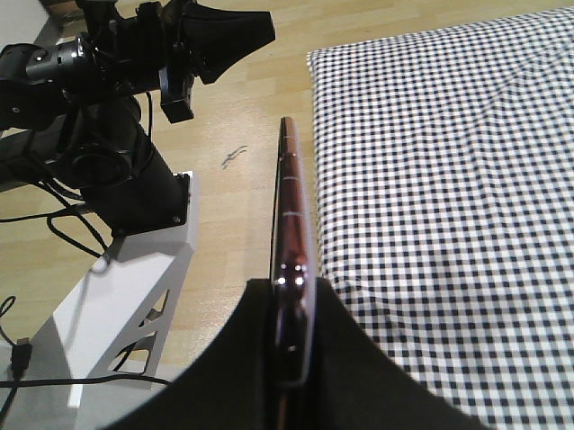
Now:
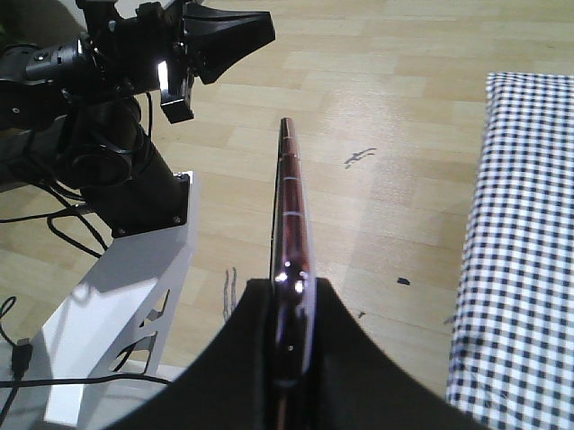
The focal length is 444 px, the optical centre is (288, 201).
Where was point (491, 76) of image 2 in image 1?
[309, 54]
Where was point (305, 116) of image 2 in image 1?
[176, 133]
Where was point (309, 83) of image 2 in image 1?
hidden
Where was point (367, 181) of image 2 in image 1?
[244, 175]
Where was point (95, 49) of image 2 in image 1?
moved
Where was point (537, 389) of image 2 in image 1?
[378, 270]
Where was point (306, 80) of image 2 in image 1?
hidden
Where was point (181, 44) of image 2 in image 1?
moved
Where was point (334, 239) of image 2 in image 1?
[226, 232]
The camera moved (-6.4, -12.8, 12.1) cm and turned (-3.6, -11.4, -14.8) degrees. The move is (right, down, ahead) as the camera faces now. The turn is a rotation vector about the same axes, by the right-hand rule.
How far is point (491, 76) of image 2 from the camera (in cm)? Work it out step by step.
In image 1: (309, 54)
Lens distortion: small
Corrected for the turn = (309, 54) rotated by (3.6, 11.4, 14.8) degrees = (444, 39)
Parallax in x = 444 - 491 = -47 px
Pixels from centre = 444 - 288 = 156 px
Depth = (focal length · move right - pixels from centre · move ahead) / parallax = (444 · (-6.4) - 156 · 12.1) / (-47) = (-2841.6 - 1887.6) / (-47) = -4729.2 / (-47) = 100.6 cm
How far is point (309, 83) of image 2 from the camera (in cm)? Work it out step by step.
In image 1: hidden, so can't triangulate
Depth by eye ≈ 189.1 cm
